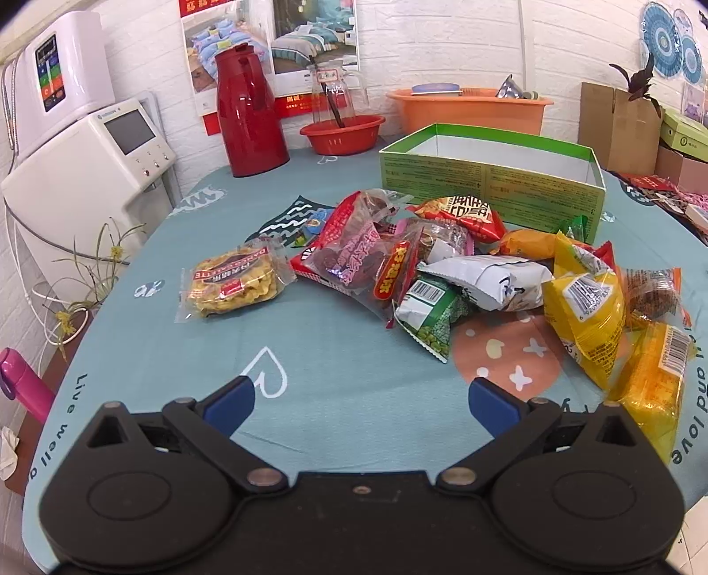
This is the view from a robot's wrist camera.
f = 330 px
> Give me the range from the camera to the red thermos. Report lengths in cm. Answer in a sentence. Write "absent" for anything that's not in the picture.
The depth is 56.8 cm.
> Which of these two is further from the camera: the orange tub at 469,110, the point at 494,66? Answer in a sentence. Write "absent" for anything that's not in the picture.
That's the point at 494,66.
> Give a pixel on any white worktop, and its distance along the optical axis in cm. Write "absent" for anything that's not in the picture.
absent
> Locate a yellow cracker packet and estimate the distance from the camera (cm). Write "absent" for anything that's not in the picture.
237,283, 27.9 cm
